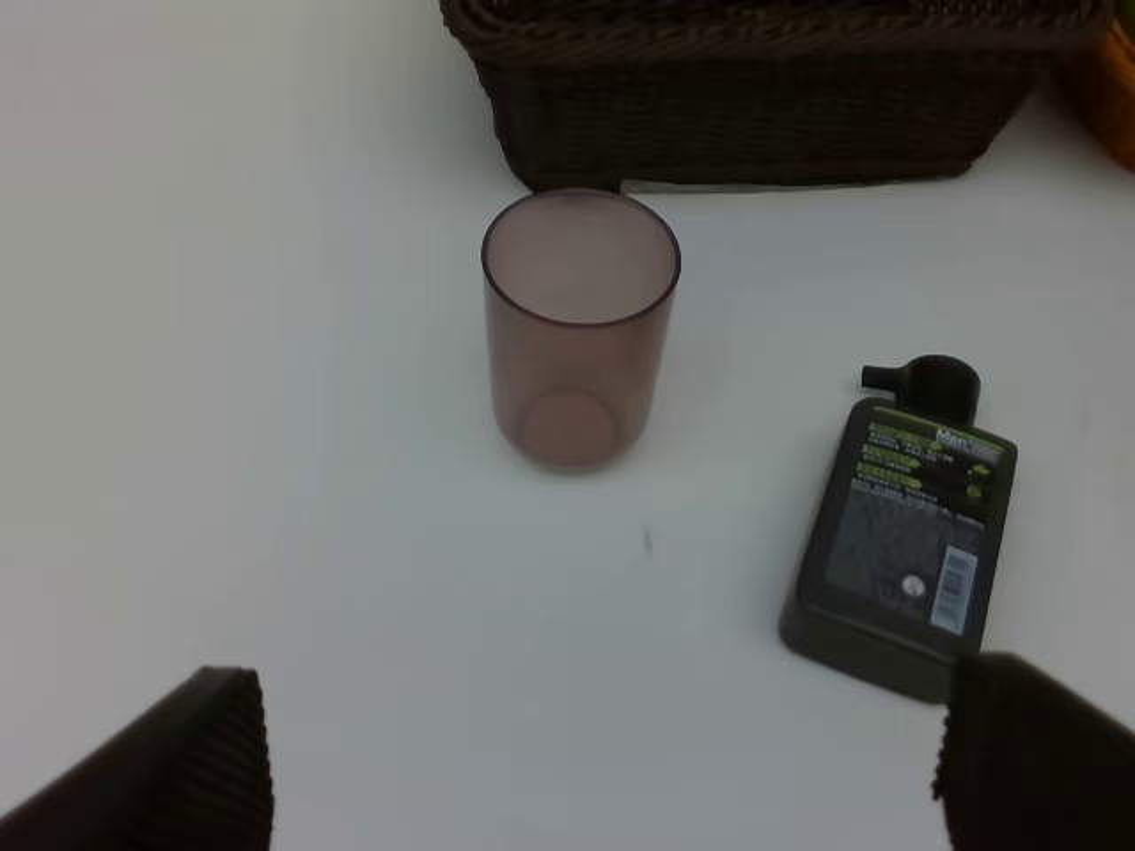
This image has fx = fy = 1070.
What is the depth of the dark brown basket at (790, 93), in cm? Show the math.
True size: about 24.2 cm
Edge pixels: (490, 94), (1024, 94)
Size in the image = 1024 - 490 = 534 px
Distance = focal length * true size / size in the image = 1070 * 24.2 / 534 = 48.5 cm
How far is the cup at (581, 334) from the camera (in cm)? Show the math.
True size: about 10.7 cm
Edge pixels: (581, 190), (581, 467)
Size in the image = 467 - 190 = 277 px
Distance = focal length * true size / size in the image = 1070 * 10.7 / 277 = 41.3 cm
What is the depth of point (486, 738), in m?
0.374
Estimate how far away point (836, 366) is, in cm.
47.7
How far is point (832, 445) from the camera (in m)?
0.452
